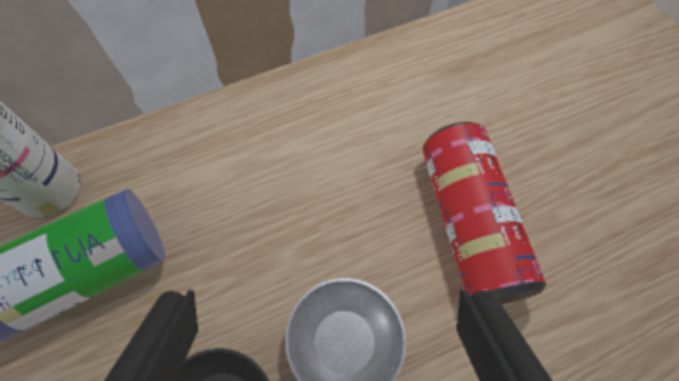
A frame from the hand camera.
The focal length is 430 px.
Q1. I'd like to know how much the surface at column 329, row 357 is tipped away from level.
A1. 2°.

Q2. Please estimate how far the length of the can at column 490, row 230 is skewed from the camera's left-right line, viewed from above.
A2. 80°.

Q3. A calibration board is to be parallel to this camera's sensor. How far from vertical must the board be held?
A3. 65°.

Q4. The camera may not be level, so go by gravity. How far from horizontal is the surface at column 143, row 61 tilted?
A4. 90°.

